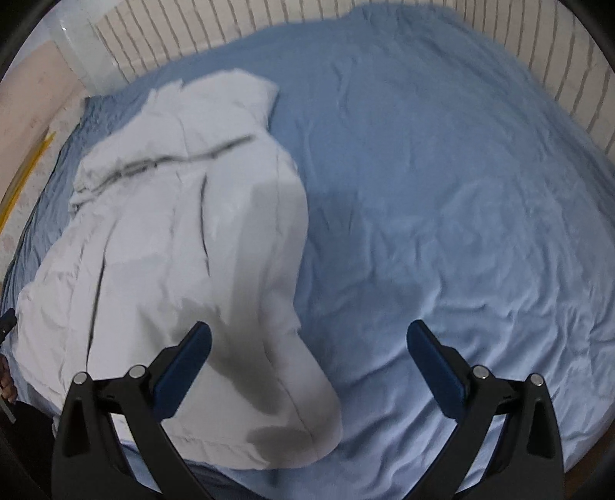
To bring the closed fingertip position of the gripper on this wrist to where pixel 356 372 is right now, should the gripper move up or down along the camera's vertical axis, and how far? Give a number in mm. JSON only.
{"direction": "down", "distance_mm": 71}

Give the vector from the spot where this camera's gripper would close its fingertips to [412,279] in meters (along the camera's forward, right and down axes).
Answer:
(0.085, 0.100, -0.011)

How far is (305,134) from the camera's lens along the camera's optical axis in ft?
1.035

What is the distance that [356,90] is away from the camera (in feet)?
1.164

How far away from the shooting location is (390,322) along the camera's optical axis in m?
0.203

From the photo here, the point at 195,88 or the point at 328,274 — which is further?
the point at 195,88

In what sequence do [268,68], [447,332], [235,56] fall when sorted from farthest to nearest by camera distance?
1. [235,56]
2. [268,68]
3. [447,332]

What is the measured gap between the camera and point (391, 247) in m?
0.228

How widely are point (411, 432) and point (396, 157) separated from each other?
0.306 metres

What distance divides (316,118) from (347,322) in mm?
298

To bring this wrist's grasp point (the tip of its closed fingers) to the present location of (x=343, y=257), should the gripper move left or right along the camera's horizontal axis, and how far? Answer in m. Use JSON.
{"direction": "right", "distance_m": 0.033}

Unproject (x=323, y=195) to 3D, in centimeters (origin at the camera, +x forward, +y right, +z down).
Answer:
(26.1, 1.7, -6.3)

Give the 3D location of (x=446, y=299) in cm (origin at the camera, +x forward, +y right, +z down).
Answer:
(20.1, 13.6, 4.6)

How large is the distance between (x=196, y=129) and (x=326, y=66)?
1.257 feet

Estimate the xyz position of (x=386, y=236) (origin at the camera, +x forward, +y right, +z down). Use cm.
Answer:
(23.4, 8.1, -1.6)

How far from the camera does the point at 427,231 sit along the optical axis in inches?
9.06

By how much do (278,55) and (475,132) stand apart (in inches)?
23.11

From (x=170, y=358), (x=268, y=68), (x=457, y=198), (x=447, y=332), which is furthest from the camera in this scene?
(x=268, y=68)

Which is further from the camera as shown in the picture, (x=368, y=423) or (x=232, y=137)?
(x=232, y=137)

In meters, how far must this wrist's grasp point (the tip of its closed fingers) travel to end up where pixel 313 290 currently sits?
0.097

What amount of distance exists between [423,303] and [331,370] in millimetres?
106

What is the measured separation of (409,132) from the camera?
292 mm

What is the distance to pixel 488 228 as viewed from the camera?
0.713 feet

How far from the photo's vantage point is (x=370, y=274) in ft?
0.732

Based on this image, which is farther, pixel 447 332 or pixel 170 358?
pixel 447 332

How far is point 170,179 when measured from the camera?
0.783 ft
